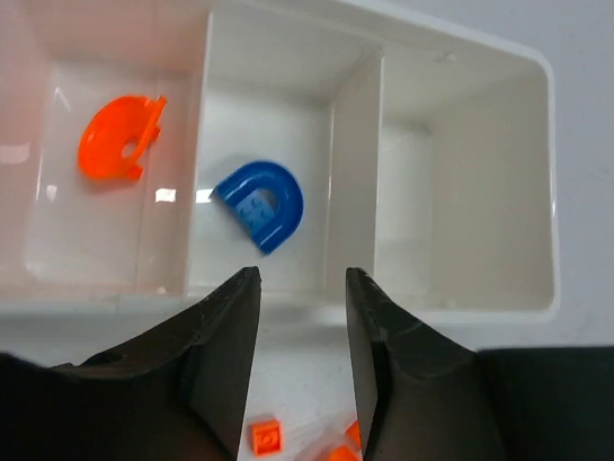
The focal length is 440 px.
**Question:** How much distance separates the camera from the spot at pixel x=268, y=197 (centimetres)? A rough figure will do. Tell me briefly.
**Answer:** The camera sees the spot at pixel x=268, y=197 at a depth of 25 cm.

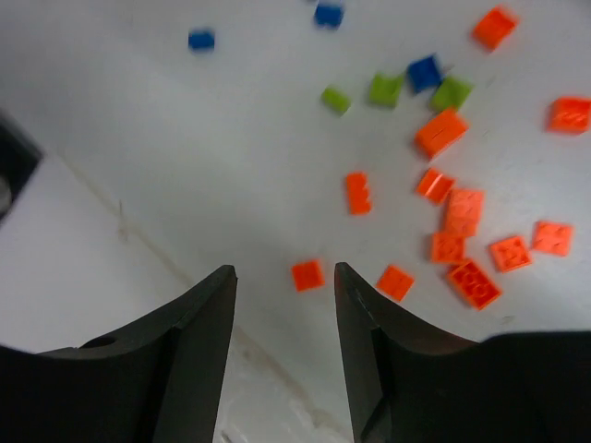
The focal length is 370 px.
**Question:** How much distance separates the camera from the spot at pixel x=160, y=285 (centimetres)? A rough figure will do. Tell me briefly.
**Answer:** The camera sees the spot at pixel x=160, y=285 at a depth of 24 cm.

